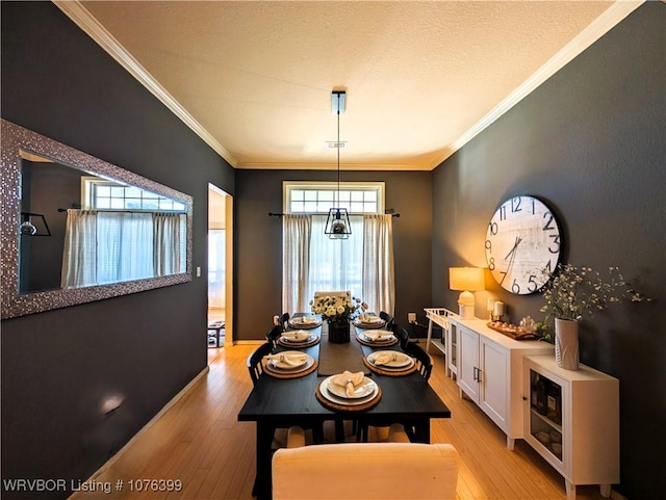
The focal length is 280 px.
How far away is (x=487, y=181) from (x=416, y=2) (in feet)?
6.47

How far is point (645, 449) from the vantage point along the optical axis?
1482 millimetres

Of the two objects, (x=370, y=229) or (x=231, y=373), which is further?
(x=370, y=229)

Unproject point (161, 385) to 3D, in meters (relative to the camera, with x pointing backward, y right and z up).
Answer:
(-2.43, -1.49, -1.18)

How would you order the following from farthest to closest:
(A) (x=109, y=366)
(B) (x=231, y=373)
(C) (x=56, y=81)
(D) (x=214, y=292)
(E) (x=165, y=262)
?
(D) (x=214, y=292) → (B) (x=231, y=373) → (E) (x=165, y=262) → (A) (x=109, y=366) → (C) (x=56, y=81)

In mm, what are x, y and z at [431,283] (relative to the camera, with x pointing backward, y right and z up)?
(-4469, 1569, -531)

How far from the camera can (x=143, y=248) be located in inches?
83.7

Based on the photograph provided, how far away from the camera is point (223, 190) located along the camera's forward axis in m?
3.86

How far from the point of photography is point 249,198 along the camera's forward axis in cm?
440

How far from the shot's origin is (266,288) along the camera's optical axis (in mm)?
4406

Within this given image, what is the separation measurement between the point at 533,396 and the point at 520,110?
230 cm

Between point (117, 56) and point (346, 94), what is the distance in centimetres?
166

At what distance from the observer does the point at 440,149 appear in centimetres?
380

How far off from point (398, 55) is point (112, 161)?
2.07m

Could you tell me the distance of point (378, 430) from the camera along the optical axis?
221 centimetres

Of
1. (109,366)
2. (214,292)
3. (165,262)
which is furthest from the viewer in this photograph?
(214,292)

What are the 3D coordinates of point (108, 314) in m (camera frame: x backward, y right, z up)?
(-1.83, -1.47, -0.42)

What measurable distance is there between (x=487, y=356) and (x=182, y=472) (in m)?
2.37

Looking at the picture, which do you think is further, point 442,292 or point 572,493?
point 442,292

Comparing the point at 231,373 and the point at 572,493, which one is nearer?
the point at 572,493

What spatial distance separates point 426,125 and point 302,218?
2127 millimetres

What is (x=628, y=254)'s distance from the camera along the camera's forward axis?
1571 millimetres

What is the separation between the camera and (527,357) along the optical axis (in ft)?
6.43
